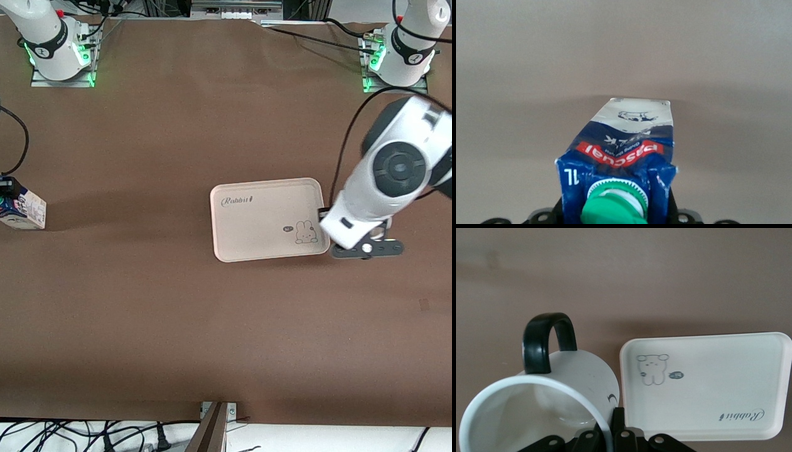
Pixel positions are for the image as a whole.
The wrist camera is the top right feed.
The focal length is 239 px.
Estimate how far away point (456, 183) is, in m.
0.387
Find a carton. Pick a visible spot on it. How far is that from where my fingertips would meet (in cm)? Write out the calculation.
Where the fingertips would meet: at (621, 197), depth ≈ 16.4 cm
Carton: at (623, 147), depth ≈ 13.7 cm
Forward = object depth − fingertip depth = 13.7 − 16.4 = -2.7 cm
Right of the fingertips ≈ 0.3 cm
Down from the fingertips ≈ -3.9 cm
Distance = √(forward² + right² + down²) = √((-2.7)² + 0.3² + (-3.9)²) = 4.8 cm
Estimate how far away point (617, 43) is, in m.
0.324
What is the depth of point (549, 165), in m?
0.379
